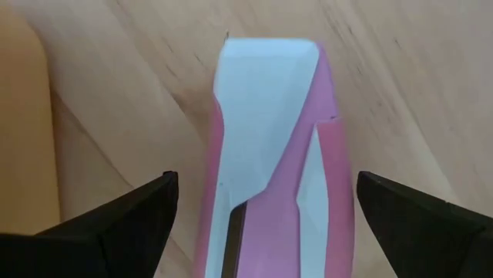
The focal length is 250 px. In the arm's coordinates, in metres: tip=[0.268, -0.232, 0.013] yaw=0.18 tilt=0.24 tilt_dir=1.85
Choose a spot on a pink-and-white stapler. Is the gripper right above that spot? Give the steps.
Pink-and-white stapler: pixel (269, 154)
Where the gripper would land: (271, 185)
Gap right in the picture ≈ -0.002 m
Gap up in the picture ≈ 0.017 m
Picture right, in the arm's axes = (cos(yaw), sin(yaw)) = (cos(0.18), sin(0.18)) = (0.984, 0.179)
Picture up, in the arm's axes = (-sin(yaw), cos(yaw)) = (-0.179, 0.984)
Move = gap right × picture right + gap up × picture up = -0.002 × (0.984, 0.179) + 0.017 × (-0.179, 0.984) = (-0.005, 0.016) m
New position = tip + move = (0.268, -0.232) + (-0.005, 0.016) = (0.263, -0.216) m
Length of the move = √((-0.005)² + 0.016²) = 0.017 m
Lined up (within 0.02 m)? 0.017 < 0.02, so yes
